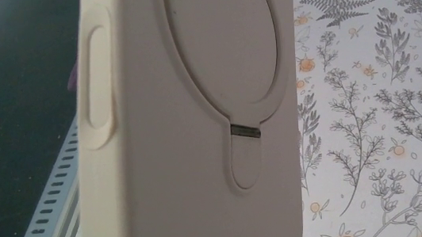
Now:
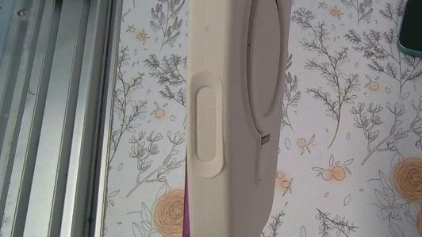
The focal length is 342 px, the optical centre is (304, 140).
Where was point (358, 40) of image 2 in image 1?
[388, 101]
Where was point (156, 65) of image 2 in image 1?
hidden
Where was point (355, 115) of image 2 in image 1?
[374, 181]
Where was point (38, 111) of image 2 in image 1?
hidden
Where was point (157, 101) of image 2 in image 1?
hidden
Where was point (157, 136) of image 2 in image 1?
hidden
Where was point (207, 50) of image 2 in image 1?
moved
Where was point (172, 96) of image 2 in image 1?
hidden
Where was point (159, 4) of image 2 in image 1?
hidden
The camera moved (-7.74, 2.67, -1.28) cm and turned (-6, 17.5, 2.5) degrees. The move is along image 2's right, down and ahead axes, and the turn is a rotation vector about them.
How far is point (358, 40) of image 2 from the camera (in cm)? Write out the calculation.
Same point in image 1: (388, 101)
Lens distortion: small
With the camera's turn undone = (388, 101) rotated by (6, -17.5, -2.5) degrees = (280, 64)
Disparity in x = 280 - 358 = -78 px
Pixels from centre = 280 - 304 = -24 px
Depth = (focal length * move right - pixels from centre * move ahead) / disparity = (342 * (-7.74) - (-24) * (-1.28)) / (-78) = (-2647.08 - 30.72) / (-78) = -2677.8 / (-78) = 34.3 cm
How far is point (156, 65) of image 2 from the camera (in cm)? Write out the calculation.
Same point in image 1: hidden, so can't triangulate
Depth by eye ~ 33.8 cm
